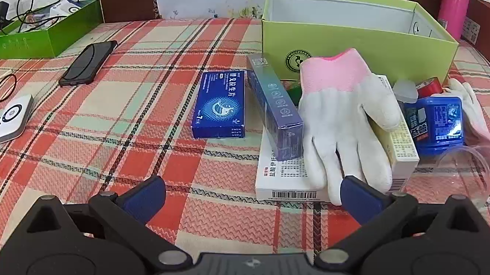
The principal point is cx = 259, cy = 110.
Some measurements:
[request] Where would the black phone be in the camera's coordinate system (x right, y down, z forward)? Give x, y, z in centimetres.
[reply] (-28.9, -6.9, 40.2)
